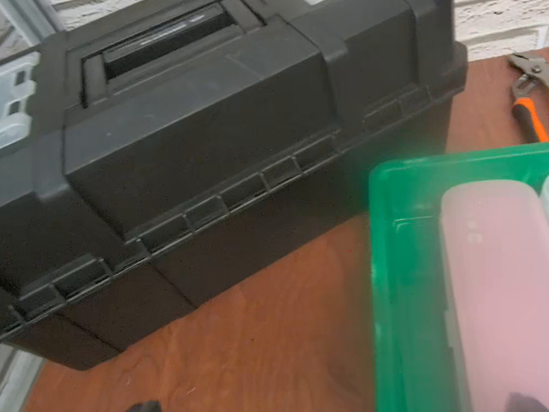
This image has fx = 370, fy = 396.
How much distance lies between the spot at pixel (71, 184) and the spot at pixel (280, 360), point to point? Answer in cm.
18.5
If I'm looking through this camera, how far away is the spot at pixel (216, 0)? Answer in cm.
30.6
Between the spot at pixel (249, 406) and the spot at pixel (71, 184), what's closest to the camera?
spot at pixel (71, 184)
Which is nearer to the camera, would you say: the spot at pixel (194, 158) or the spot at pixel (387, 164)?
spot at pixel (194, 158)
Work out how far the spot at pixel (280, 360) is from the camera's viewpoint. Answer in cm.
29.6
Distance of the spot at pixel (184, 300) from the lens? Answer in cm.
33.5
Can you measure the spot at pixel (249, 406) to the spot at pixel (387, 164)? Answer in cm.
20.6
